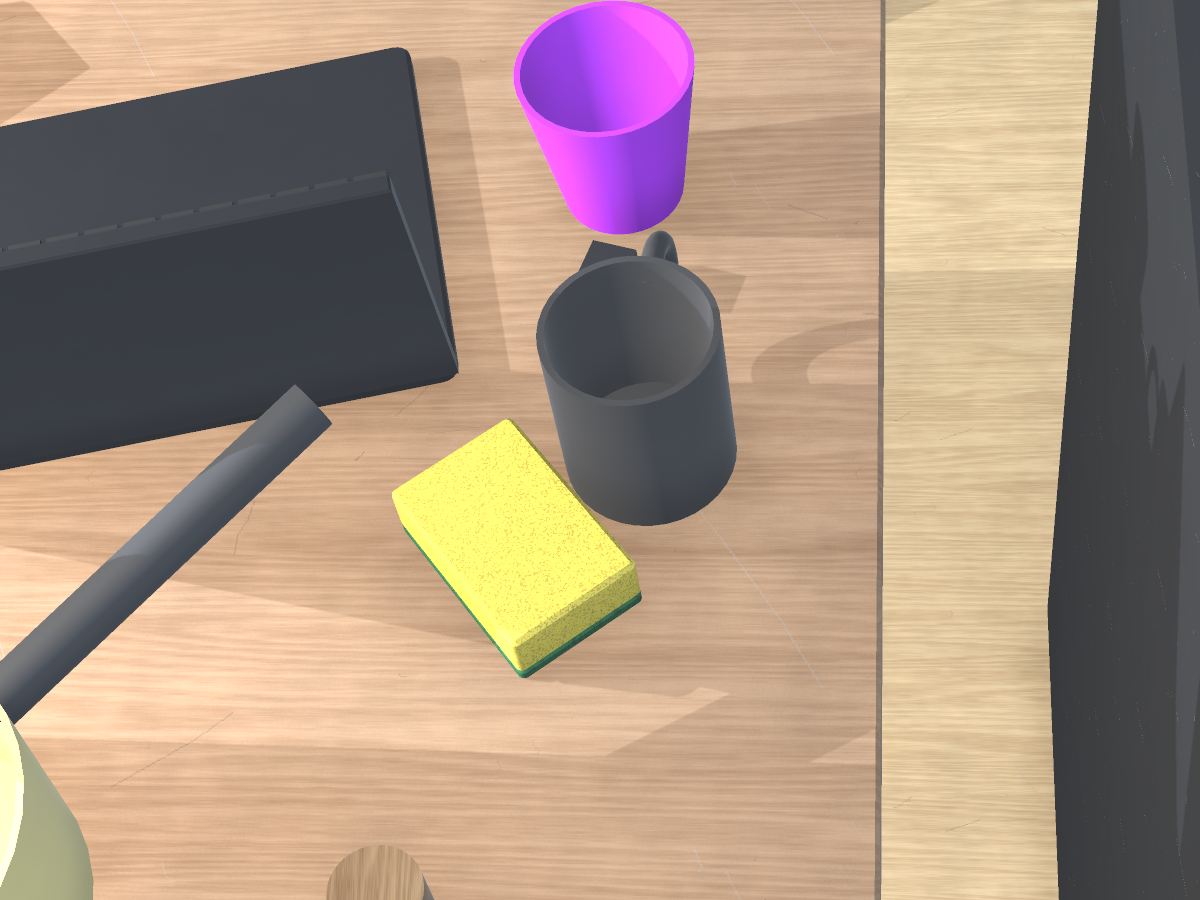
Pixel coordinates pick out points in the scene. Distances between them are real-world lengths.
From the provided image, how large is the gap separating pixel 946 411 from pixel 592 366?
43.67 inches

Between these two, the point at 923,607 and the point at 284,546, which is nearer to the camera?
the point at 284,546

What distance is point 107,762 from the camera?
97.6 centimetres

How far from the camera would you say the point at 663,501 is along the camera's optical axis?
99.3cm

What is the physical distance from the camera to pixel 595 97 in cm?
110.4

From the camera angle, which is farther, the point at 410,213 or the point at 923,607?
the point at 923,607

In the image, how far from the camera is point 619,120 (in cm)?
111.6

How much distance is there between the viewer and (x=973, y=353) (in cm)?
211.6

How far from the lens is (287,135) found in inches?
45.00

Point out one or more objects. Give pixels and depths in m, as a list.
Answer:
- mug (637, 355): 1.028 m
- cup (610, 91): 1.103 m

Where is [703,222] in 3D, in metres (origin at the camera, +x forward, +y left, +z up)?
(1.097, -0.049, 0.108)

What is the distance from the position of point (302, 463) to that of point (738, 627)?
21.7 centimetres

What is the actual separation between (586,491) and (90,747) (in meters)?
0.237

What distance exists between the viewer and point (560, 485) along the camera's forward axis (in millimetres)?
988

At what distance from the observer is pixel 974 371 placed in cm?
210.5

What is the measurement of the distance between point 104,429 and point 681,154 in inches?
11.48

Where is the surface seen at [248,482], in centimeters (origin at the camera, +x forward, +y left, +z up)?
(90.9, 13.8, -1.3)

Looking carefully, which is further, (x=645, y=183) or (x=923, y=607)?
(x=923, y=607)
